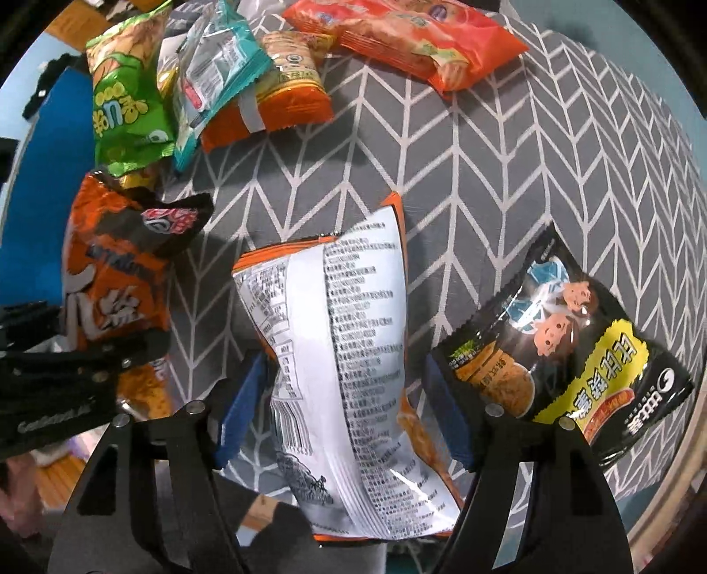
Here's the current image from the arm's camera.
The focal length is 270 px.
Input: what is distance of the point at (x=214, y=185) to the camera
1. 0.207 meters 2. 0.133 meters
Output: 2. 0.133 meters
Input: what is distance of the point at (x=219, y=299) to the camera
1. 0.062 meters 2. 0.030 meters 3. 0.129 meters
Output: 3. 0.129 meters
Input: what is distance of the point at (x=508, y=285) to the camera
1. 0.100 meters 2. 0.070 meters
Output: 1. 0.100 meters
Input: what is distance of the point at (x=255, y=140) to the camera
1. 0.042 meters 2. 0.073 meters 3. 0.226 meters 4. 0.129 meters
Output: 4. 0.129 meters
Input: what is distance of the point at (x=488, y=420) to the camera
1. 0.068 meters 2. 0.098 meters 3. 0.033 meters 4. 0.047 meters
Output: 1. 0.068 meters
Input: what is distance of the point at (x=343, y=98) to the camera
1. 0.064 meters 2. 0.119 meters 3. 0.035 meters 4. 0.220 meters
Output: 2. 0.119 meters
